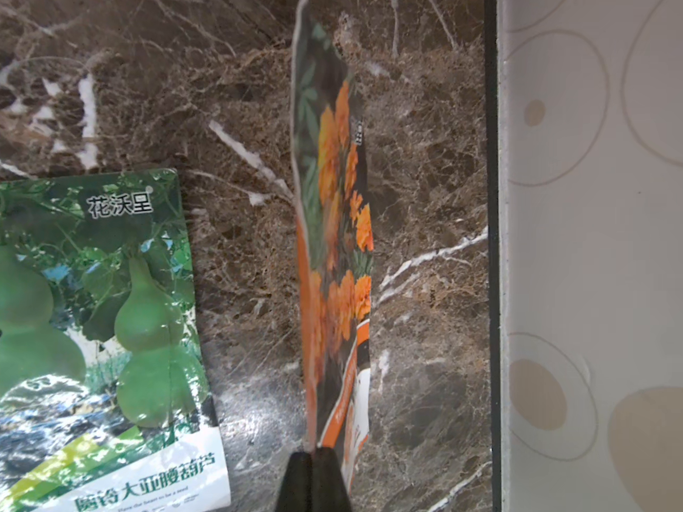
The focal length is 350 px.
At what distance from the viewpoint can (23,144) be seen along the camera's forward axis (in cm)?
14.4

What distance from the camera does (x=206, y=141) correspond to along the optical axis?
6.87 inches

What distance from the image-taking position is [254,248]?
18.9 cm

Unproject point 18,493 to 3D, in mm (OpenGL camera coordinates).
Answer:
(-154, -105, -151)

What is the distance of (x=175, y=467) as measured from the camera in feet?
0.588

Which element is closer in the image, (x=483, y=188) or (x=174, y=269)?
(x=174, y=269)

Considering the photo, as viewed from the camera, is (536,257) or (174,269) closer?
(174,269)

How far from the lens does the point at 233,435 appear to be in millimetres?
194

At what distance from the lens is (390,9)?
210 millimetres

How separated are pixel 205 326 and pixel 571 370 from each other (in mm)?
281

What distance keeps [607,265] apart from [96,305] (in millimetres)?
317

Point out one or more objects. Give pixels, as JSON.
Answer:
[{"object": "marigold packet", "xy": [334, 227]}]

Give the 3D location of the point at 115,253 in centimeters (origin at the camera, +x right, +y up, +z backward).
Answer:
(-10.8, 0.1, -15.8)

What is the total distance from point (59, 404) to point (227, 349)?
81 mm

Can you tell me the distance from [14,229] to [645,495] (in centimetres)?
40.8

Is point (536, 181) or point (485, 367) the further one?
point (536, 181)

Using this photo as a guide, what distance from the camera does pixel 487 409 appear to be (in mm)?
276

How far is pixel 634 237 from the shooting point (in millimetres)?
245
